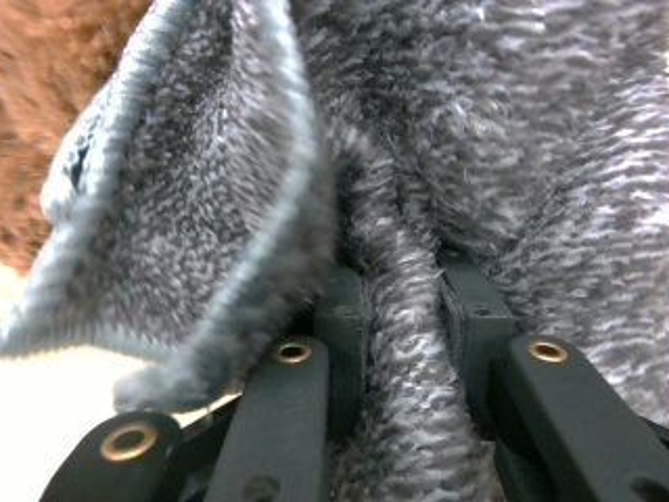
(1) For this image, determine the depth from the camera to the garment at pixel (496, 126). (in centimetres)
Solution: 8.3 centimetres
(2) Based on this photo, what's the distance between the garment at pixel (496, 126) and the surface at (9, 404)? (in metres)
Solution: 0.207 metres
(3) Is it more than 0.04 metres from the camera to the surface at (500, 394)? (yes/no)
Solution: Yes
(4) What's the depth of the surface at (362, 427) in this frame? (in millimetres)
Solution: 79 millimetres
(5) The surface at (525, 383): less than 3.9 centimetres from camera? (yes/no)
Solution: No
